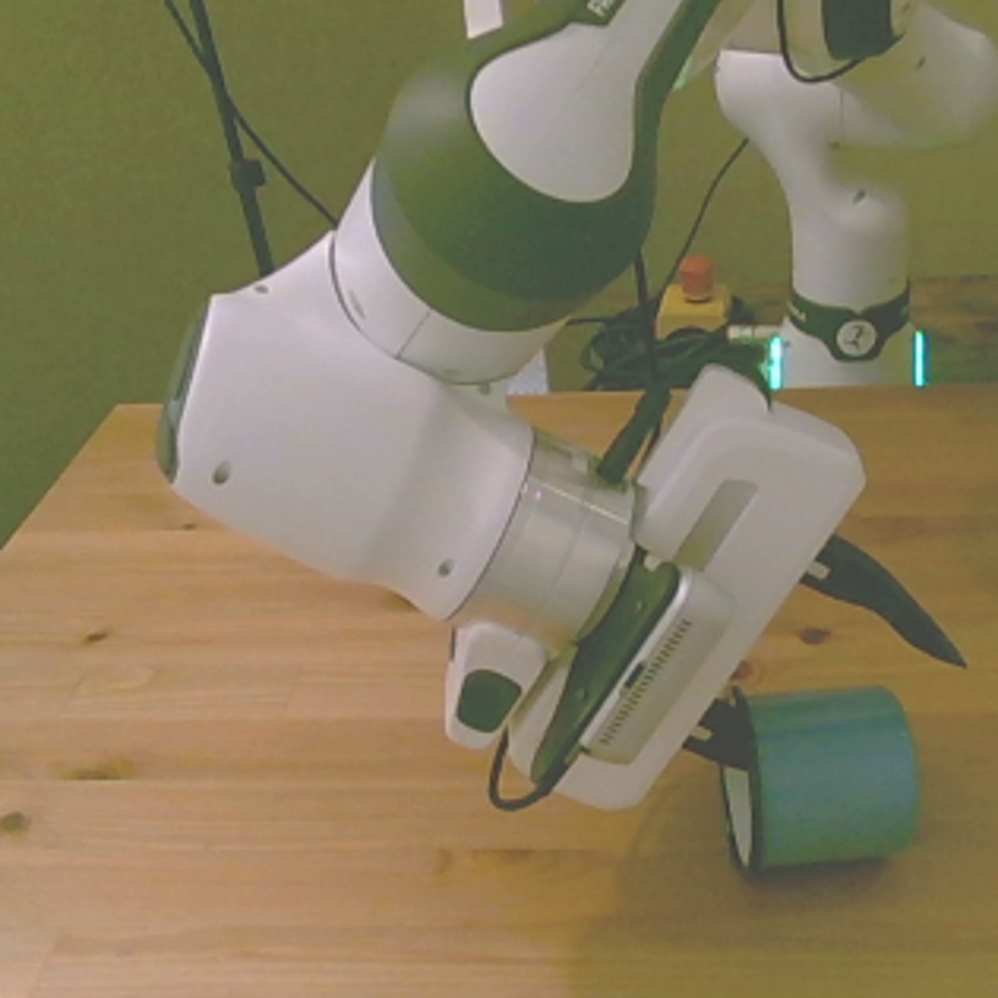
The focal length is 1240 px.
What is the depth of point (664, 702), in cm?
53.2
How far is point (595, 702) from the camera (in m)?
0.531
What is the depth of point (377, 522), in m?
0.447
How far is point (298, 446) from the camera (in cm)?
43.4
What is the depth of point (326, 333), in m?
0.459
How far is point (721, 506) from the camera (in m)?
0.494
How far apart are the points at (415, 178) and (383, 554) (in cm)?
13.6
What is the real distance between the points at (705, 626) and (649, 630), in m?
0.024
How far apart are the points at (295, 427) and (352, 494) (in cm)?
3.0
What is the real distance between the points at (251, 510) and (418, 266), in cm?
10.6
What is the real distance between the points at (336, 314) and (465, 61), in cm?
11.4
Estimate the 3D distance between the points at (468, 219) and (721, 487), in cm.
14.7
